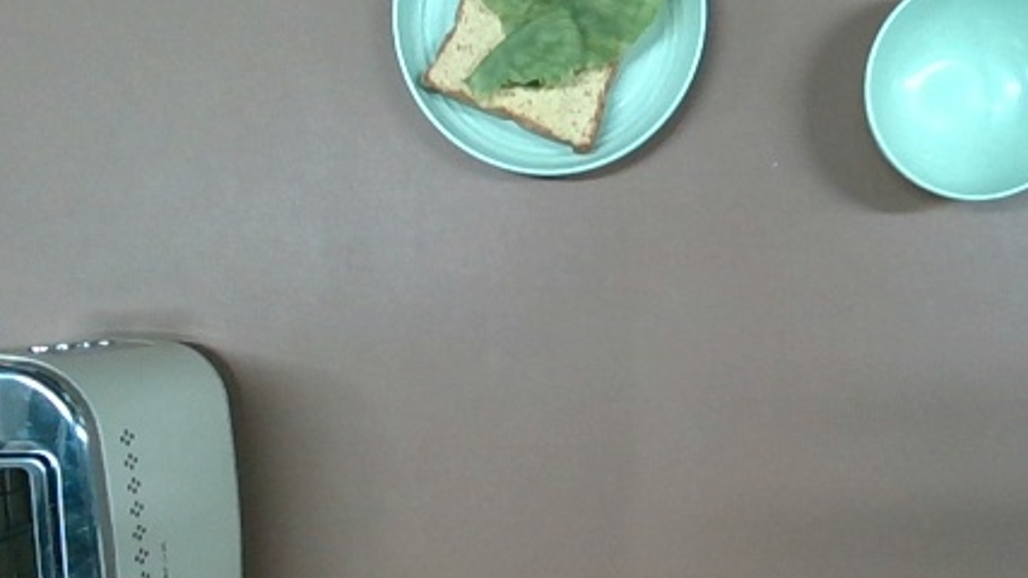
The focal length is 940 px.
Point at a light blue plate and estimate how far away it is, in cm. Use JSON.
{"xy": [660, 68], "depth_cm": 59.7}
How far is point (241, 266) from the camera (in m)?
0.637
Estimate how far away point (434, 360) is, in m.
0.636
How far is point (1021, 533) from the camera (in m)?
0.630
